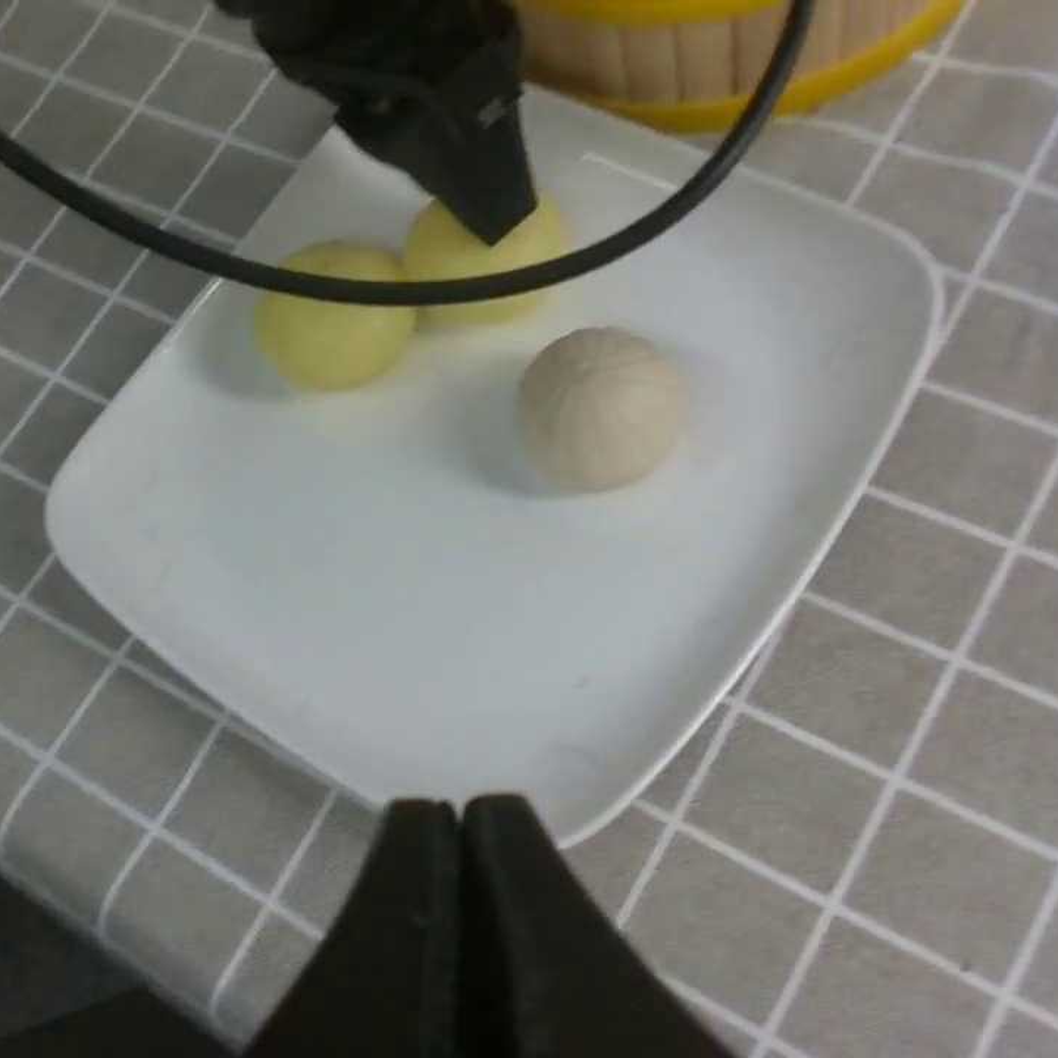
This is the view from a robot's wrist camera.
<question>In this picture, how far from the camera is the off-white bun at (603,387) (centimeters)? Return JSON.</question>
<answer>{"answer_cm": 40.9}</answer>
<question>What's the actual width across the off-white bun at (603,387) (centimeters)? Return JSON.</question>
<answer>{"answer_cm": 5.3}</answer>
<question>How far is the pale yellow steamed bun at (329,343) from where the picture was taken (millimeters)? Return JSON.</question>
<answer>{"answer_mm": 450}</answer>
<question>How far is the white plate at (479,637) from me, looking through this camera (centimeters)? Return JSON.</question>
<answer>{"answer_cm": 43.1}</answer>
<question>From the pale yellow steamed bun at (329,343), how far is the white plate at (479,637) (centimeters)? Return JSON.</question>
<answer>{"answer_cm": 11.2}</answer>
